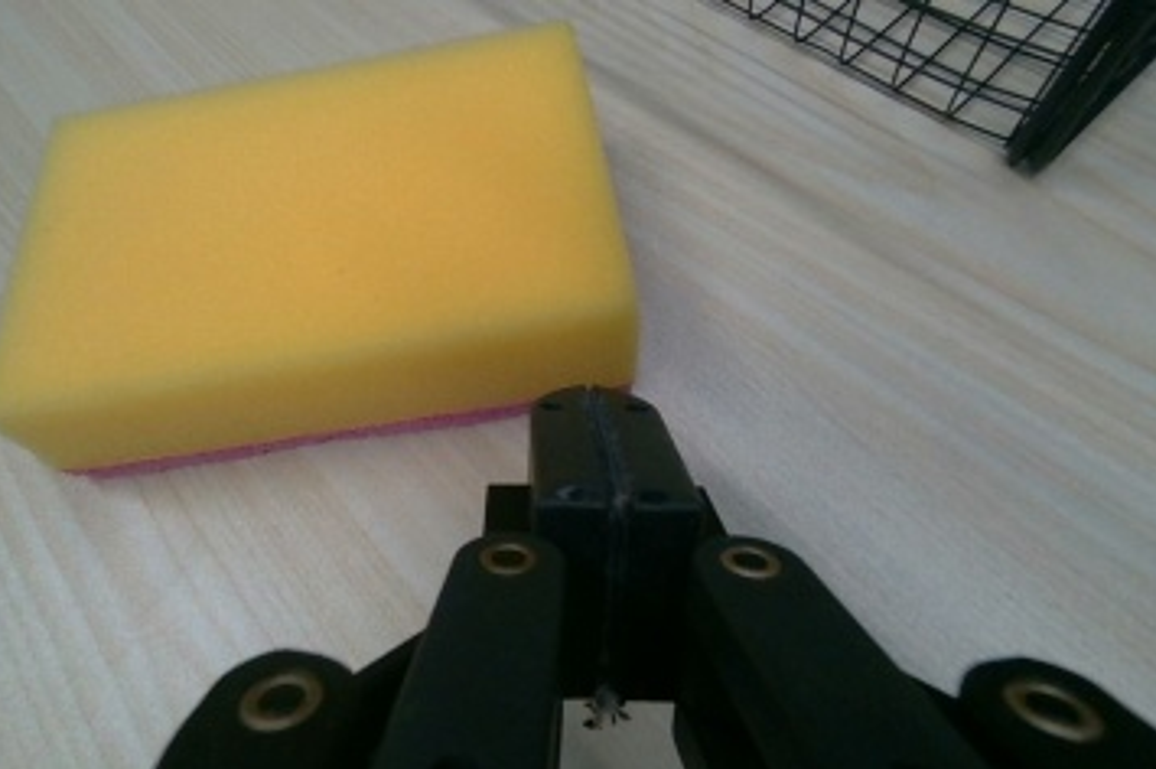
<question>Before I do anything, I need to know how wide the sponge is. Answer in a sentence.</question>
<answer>The real width of the sponge is roughly 7.0 cm.</answer>
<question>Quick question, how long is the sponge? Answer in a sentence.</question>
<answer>The estimate for the length of the sponge is 10.7 cm.</answer>
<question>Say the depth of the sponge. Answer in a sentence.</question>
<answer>The sponge appears at a camera distance of 11.7 cm.</answer>
